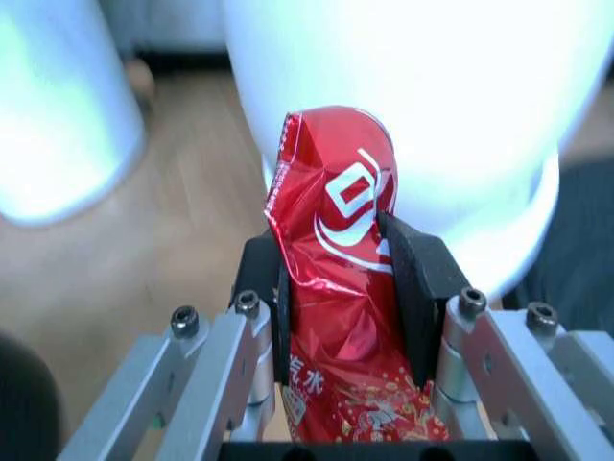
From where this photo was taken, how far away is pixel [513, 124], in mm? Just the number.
229
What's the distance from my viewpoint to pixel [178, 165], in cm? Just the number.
69.9
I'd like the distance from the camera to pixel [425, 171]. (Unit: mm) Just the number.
248
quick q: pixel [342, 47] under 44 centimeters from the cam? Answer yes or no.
Yes.
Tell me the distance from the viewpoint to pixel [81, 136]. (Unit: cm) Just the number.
61.4
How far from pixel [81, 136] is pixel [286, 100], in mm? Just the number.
559
